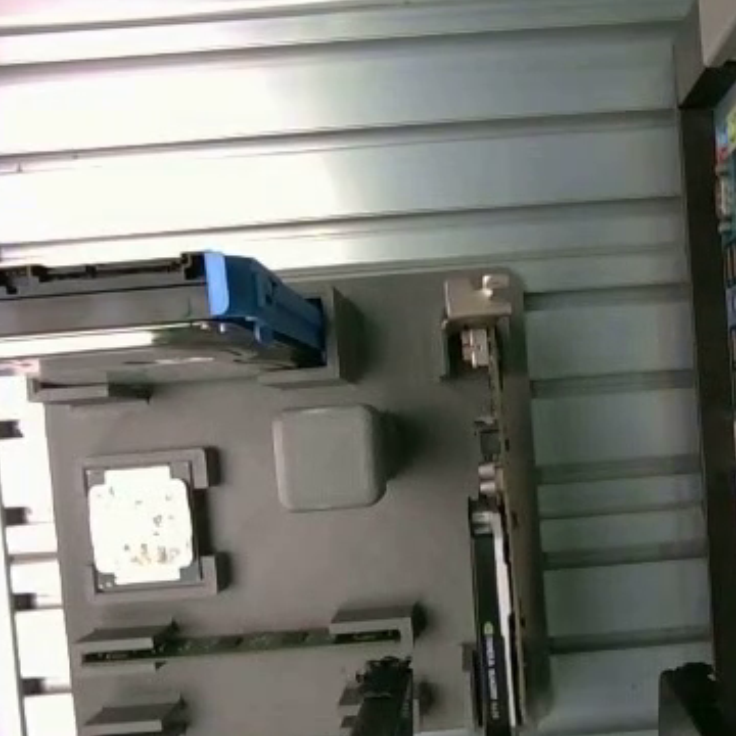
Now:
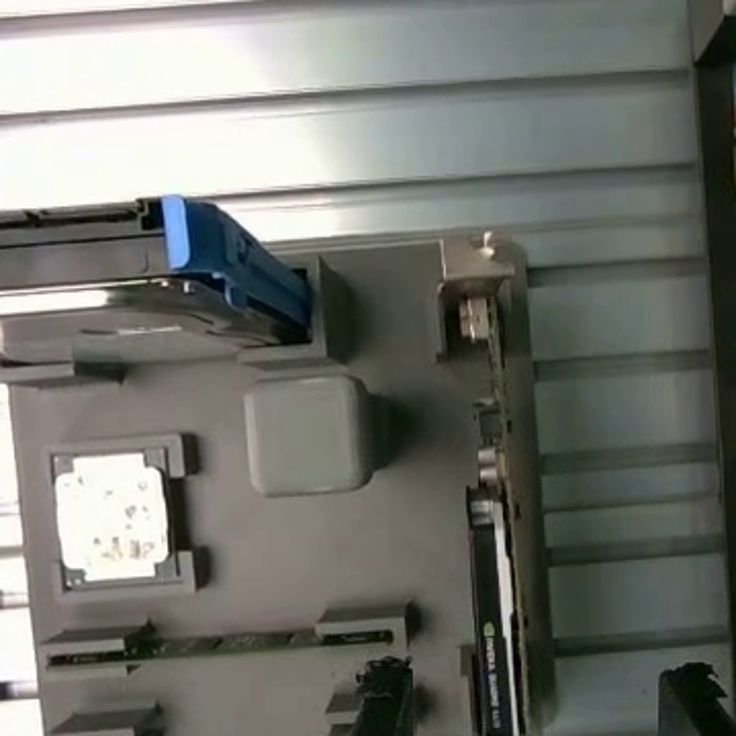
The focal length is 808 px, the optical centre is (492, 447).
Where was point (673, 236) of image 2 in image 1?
[660, 263]
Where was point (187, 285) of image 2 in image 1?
[222, 326]
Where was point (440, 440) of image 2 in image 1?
[443, 454]
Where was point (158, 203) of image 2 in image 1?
[201, 257]
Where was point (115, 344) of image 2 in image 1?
[147, 368]
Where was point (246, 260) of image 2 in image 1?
[272, 301]
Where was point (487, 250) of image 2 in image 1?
[486, 291]
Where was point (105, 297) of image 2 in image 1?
[151, 337]
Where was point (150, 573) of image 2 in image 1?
[175, 577]
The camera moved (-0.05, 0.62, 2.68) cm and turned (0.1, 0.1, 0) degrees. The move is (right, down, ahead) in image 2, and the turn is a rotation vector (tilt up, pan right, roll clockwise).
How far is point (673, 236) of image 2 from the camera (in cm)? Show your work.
Match in image 1: (660, 263)
Lens distortion: small
Without the rotation = (660, 263) rotated by (-0.1, -0.1, 0) degrees = (658, 265)
Disparity in y = 265 - 236 = 29 px
Pixels from centre = 265 - 447 = -182 px
Depth = (focal length · move down - pixels from centre · move ahead) / disparity = (808 · 0.62 - (-182) · 2.68) / 29 = (500.96 - (-487.76)) / 29 = 988.72 / 29 = 34.1 cm
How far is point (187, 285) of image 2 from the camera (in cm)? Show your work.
Match in image 1: (222, 326)
Lens distortion: small
Without the rotation = (222, 326) rotated by (-0.1, -0.1, 0) degrees = (221, 327)
Disparity in y = 327 - 285 = 42 px
Pixels from centre = 327 - 447 = -120 px
Depth = (focal length · move down - pixels from centre · move ahead) / disparity = (808 · 0.62 - (-120) · 2.68) / 42 = (500.96 - (-321.6)) / 42 = 822.56 / 42 = 19.6 cm
